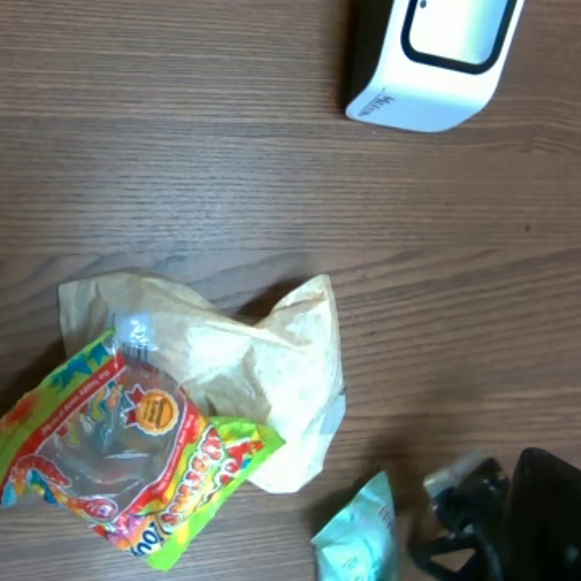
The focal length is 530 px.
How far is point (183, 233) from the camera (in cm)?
36.4
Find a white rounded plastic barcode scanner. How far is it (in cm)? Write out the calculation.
Position in the image: (428, 62)
Opposite edges: (355, 50), (501, 70)
Size in the image = sqrt((501 - 355)^2 + (70 - 50)^2) = 147 px
True size ≈ 9.6 cm
Depth = focal length * true size / size in the image = 530 * 9.6 / 147 = 34.6 cm
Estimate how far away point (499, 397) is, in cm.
43.6
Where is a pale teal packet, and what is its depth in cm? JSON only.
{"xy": [357, 551], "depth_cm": 37.3}
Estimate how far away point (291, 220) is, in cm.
38.3
